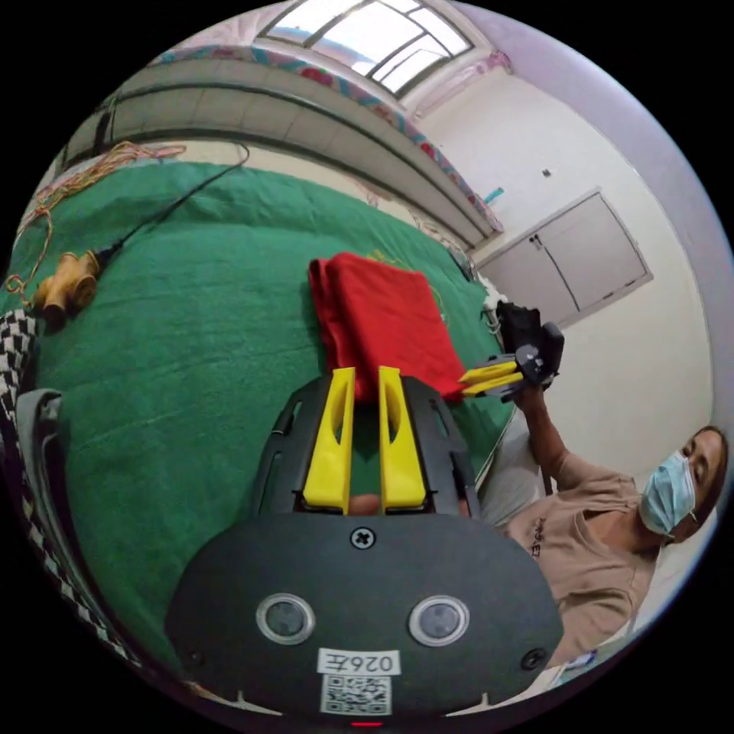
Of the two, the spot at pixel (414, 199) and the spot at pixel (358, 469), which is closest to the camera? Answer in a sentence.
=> That would be the spot at pixel (358, 469).
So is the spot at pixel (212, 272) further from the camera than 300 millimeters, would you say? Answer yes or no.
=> No
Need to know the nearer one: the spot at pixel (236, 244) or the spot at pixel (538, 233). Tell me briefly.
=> The spot at pixel (236, 244).
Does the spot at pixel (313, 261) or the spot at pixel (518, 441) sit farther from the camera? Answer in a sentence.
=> It would be the spot at pixel (518, 441).
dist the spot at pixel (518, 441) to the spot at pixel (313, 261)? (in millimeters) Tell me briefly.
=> roughly 625 millimeters
